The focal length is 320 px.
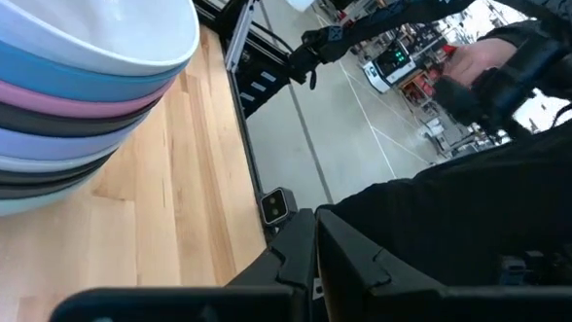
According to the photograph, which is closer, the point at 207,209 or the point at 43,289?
the point at 43,289

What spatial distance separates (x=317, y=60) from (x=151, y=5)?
634 mm

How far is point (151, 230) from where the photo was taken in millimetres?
336

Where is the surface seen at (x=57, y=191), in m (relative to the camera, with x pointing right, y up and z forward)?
(-0.152, -0.020, 0.208)

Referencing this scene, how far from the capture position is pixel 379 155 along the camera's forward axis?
3.844 m

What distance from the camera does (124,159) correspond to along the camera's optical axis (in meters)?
0.357

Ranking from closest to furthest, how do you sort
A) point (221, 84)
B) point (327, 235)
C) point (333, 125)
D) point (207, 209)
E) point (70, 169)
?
point (327, 235), point (70, 169), point (207, 209), point (221, 84), point (333, 125)

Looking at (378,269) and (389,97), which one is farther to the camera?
(389,97)

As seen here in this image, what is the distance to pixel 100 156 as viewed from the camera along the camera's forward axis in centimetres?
20.4

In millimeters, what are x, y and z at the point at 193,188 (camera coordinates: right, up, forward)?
(-121, -36, 408)

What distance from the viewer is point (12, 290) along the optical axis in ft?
0.759

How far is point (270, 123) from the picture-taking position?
2.398m

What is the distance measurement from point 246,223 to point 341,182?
2.360 meters

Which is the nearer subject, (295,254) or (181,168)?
(295,254)

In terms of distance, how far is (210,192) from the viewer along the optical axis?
0.427 m

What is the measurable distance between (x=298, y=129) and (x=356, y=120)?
1.453 metres

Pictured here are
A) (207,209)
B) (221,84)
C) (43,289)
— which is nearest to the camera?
(43,289)

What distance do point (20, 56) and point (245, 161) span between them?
0.402m

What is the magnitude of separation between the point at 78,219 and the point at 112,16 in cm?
18.3

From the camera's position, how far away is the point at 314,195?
2.323m

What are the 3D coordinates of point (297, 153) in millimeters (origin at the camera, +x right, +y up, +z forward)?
(86, 59, 2456)

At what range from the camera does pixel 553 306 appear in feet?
0.113

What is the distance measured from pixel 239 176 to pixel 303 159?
2.012 metres
